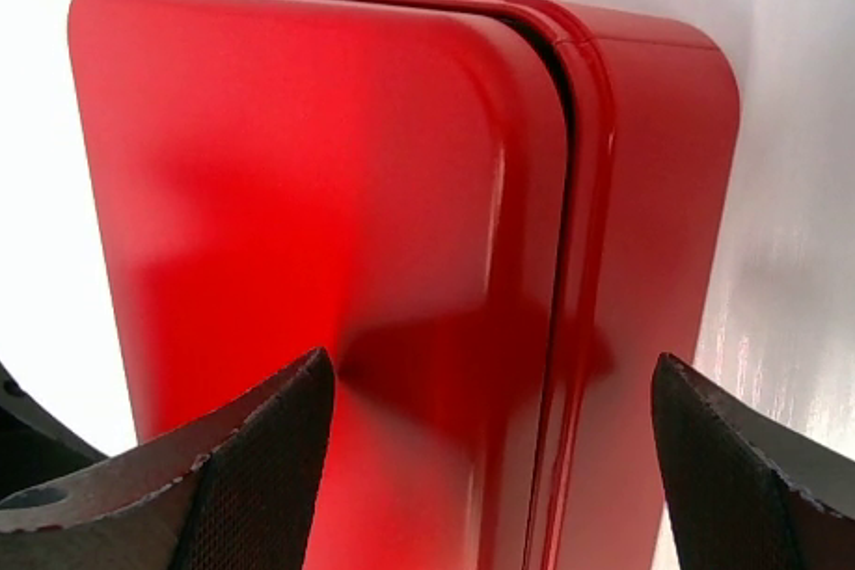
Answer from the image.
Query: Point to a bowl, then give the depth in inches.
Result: Not in this picture
Query: Give a pixel on the box, and its distance along the optical axis in inches.
Result: (315, 209), 5.6 inches
